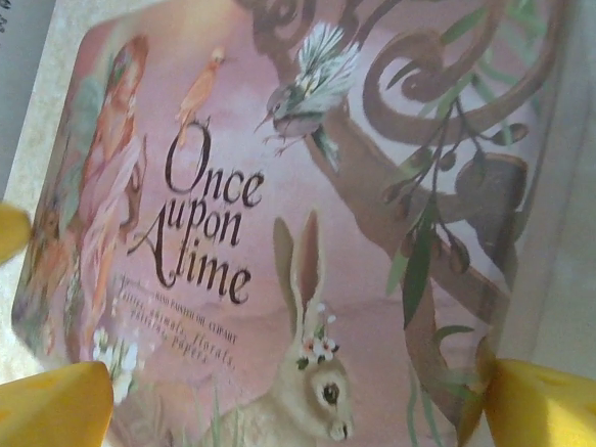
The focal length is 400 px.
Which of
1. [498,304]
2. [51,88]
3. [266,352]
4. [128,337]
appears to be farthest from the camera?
[51,88]

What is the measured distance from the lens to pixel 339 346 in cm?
9.1

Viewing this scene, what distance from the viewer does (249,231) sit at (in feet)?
0.380

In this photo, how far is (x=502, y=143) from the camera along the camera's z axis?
0.257ft

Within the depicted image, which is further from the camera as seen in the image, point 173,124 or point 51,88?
point 51,88

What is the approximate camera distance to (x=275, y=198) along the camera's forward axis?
0.112 metres

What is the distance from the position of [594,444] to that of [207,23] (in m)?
0.160

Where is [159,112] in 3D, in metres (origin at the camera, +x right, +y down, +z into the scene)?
(-0.055, -0.044, 0.159)

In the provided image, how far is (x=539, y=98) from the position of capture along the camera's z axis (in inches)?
3.02

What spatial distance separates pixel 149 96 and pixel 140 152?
24 mm

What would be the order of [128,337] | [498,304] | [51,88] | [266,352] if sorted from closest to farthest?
[498,304]
[266,352]
[128,337]
[51,88]

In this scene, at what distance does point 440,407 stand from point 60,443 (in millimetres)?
72

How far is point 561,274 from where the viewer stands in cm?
14.0

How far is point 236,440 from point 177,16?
0.156 m

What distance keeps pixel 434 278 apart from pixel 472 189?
19 mm

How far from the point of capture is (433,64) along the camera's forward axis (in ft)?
0.293

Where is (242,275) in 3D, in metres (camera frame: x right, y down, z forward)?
(-0.016, 0.015, 0.115)

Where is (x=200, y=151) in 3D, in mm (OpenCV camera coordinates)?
(-33, -24, 137)

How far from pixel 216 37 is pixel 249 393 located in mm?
119

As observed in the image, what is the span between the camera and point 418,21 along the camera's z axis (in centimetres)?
9.4

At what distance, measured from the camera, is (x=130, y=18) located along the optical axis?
0.190 metres

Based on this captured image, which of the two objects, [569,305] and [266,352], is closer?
[266,352]

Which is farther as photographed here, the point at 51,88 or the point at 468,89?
the point at 51,88
